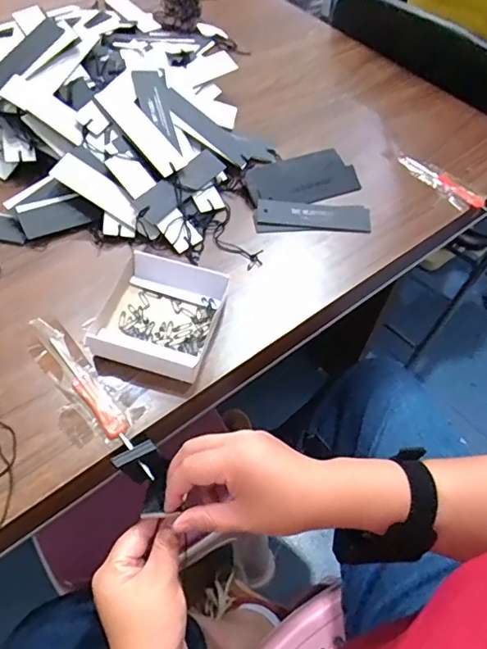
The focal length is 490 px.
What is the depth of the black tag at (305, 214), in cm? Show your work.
Edge pixels: (253, 215), (370, 219)
Actual span ≈ 13.1 cm
Span in the image = √((370 − 253)² + (219 − 215)²) = 117 px
Distance from the camera = focal length × actual span ÷ span in the image = 490 × 13.1 ÷ 117 = 54.9 cm
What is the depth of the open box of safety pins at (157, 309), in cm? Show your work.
Edge pixels: (104, 305), (213, 337)
Actual span ≈ 10.3 cm
Span in the image = √((213 − 104)² + (337 − 305)²) = 114 px
Distance from the camera = focal length × actual span ÷ span in the image = 490 × 10.3 ÷ 114 = 44.3 cm
